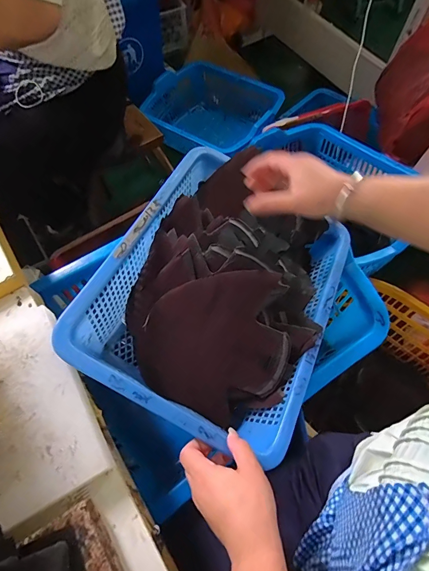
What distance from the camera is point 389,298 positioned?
94.5cm

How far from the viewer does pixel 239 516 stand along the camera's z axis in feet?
0.974

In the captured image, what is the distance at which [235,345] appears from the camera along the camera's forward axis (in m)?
0.445

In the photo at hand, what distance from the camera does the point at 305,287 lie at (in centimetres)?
52.0

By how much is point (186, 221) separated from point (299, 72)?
1675 millimetres

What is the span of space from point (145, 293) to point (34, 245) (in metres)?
0.898

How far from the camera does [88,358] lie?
371mm

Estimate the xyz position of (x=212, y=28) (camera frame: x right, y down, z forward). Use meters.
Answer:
(-0.012, -1.253, 1.661)

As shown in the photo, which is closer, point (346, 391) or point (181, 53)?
point (346, 391)

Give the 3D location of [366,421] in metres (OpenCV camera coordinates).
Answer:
(0.432, 0.387, 0.972)

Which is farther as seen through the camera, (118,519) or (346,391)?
(346,391)

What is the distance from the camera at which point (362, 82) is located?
144.1cm

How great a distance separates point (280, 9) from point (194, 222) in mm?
1543

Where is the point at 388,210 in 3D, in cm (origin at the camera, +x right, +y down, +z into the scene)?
(18.5, -8.1, 36.4)

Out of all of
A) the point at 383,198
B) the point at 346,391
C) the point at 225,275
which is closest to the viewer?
the point at 383,198

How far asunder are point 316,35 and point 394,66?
601mm

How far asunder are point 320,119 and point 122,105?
63.0cm

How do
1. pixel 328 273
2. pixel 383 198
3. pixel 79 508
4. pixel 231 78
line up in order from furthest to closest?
pixel 231 78 > pixel 328 273 > pixel 383 198 > pixel 79 508

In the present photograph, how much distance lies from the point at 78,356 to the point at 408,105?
1170mm

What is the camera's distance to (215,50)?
168.6 centimetres

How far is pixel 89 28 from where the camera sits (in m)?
0.674

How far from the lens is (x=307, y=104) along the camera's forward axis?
1.278 meters

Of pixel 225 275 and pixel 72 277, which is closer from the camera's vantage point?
pixel 225 275
